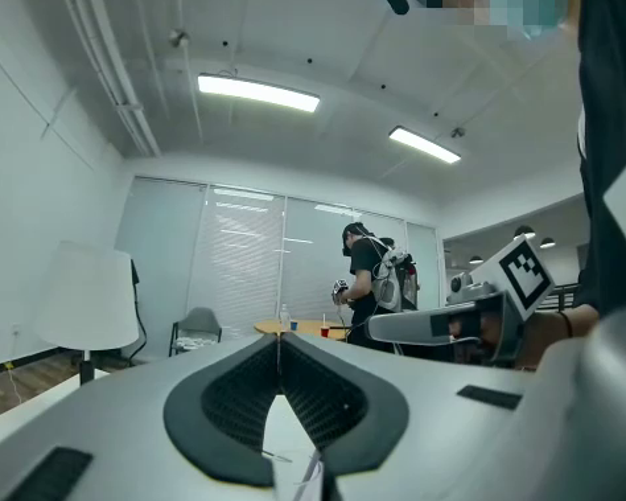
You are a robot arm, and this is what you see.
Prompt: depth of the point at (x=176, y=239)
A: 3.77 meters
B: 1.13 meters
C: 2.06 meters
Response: C

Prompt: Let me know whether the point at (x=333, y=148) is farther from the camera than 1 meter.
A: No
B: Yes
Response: B

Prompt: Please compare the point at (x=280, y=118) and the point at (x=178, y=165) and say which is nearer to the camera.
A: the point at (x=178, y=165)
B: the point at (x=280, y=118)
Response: A

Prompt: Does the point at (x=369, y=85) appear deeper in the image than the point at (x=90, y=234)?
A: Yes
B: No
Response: A

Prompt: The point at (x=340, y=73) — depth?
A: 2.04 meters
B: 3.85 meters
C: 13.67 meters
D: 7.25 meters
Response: A

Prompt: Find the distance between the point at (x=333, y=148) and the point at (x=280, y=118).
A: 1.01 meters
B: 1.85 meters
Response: A

